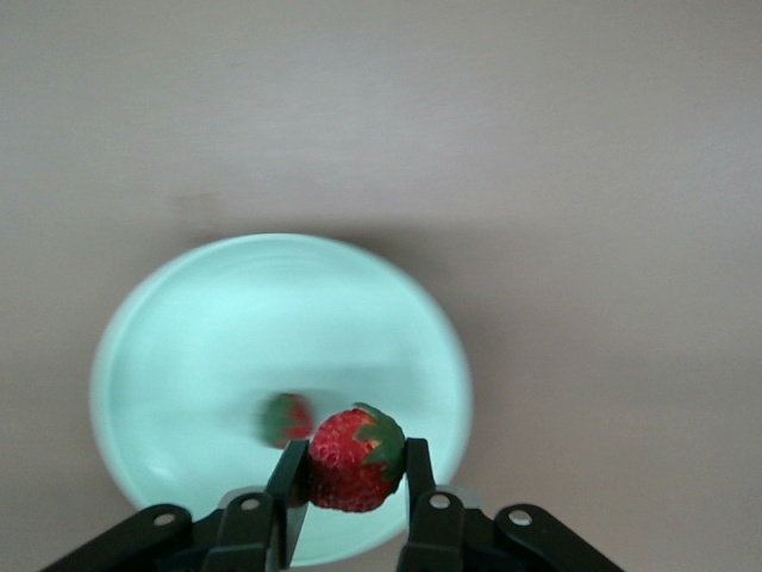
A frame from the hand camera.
the strawberry at (358, 443) physical width	2.9 centimeters
